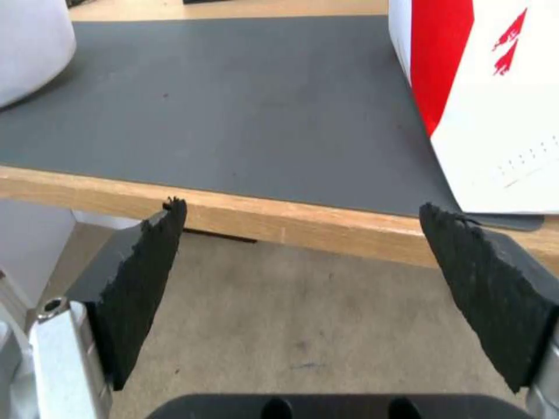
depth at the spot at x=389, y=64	39 cm
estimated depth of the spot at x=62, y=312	7 cm
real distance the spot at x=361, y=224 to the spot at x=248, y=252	102 cm
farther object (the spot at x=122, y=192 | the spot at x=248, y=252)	the spot at x=248, y=252
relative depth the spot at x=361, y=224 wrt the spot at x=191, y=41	-28 cm
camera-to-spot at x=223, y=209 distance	26 cm
